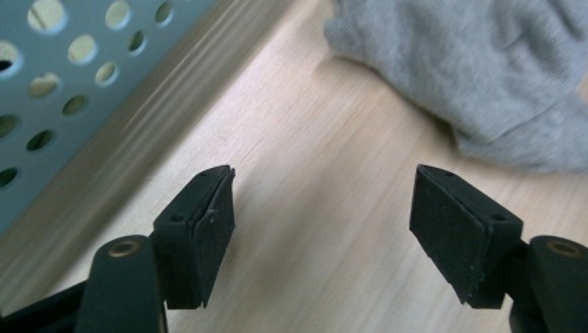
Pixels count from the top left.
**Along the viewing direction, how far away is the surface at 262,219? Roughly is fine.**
13 cm

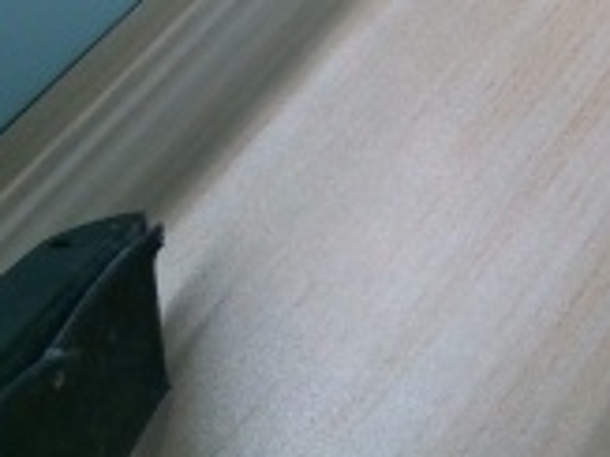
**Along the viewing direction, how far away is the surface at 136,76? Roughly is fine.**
13 cm

